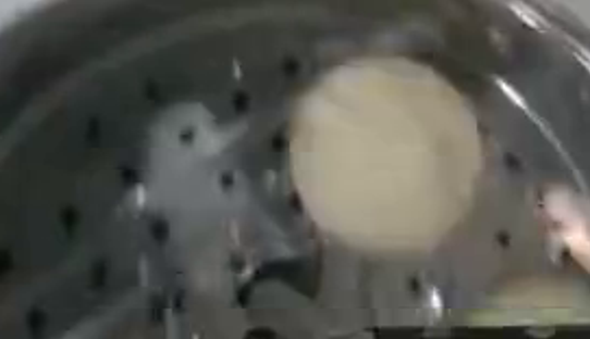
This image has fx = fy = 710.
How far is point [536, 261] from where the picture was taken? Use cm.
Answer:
30.0 cm
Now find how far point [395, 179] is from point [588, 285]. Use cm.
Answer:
10.3 cm
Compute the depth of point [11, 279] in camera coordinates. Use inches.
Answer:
10.8 in
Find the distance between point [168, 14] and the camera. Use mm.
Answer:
272 mm
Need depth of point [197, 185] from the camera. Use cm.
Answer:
28.7 cm
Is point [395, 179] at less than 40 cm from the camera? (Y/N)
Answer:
Y
